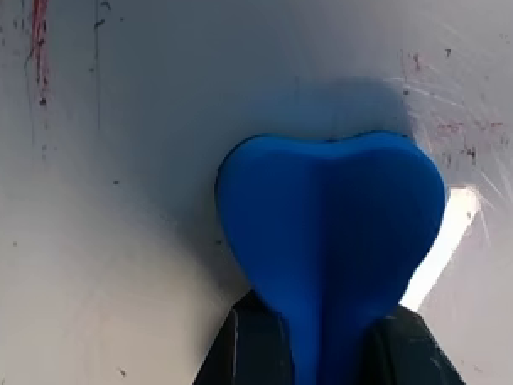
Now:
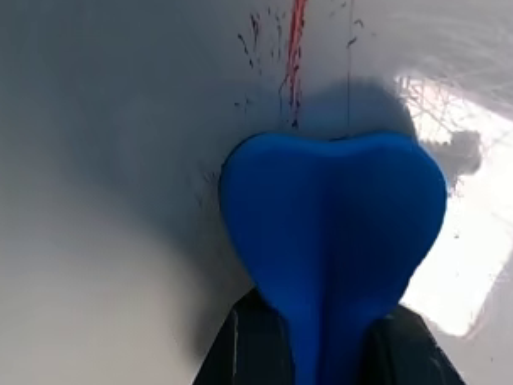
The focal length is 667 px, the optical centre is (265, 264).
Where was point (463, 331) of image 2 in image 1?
hidden
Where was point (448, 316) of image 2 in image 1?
hidden
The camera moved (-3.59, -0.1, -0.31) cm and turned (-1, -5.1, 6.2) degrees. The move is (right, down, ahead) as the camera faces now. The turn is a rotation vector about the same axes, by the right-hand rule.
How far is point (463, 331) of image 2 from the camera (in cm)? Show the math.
Match in image 1: hidden, so can't triangulate
Depth by eye ≈ 14.6 cm
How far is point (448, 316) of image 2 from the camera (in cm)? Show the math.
Match in image 1: hidden, so can't triangulate
Depth by eye ≈ 14.3 cm
